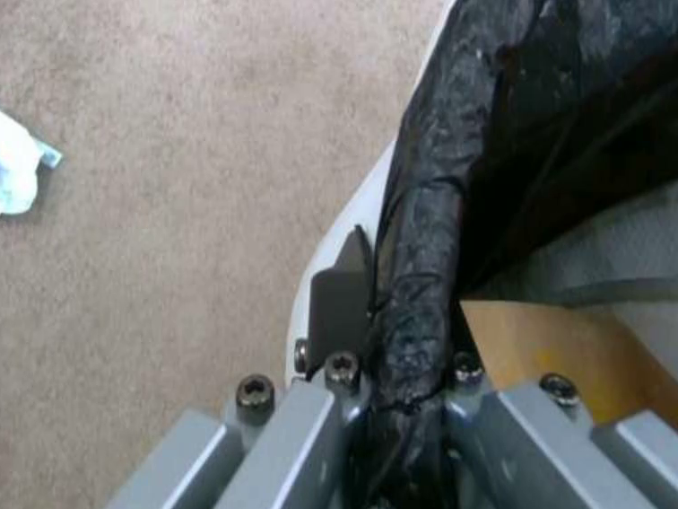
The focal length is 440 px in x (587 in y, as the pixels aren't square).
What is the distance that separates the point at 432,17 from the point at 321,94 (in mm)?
238

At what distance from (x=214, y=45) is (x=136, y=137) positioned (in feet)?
0.472

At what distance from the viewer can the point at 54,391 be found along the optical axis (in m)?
0.381

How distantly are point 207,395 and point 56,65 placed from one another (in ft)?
1.115

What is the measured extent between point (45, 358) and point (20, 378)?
2.2cm

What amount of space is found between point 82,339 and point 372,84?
420 millimetres

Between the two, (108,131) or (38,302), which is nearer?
(38,302)

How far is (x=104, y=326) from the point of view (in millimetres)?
411

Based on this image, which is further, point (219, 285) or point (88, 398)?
point (219, 285)

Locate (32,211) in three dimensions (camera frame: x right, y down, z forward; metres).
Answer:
(-0.306, -0.032, 0.432)

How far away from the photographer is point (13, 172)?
0.421m

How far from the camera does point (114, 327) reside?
41.3cm

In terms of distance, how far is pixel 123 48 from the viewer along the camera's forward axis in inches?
20.82

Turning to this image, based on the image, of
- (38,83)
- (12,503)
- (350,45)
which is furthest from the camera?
(350,45)

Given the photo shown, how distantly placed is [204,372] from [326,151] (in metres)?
0.249

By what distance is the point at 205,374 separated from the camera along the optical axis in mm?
418

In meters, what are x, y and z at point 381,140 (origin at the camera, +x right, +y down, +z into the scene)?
(0.055, -0.111, 0.574)

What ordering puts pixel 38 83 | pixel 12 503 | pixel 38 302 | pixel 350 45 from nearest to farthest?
pixel 12 503 → pixel 38 302 → pixel 38 83 → pixel 350 45

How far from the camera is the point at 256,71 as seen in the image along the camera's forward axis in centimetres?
56.7

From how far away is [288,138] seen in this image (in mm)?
540

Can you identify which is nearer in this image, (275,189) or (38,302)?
(38,302)

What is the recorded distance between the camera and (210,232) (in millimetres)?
471

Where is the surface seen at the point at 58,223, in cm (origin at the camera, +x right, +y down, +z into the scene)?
(-28.1, -2.3, 43.4)
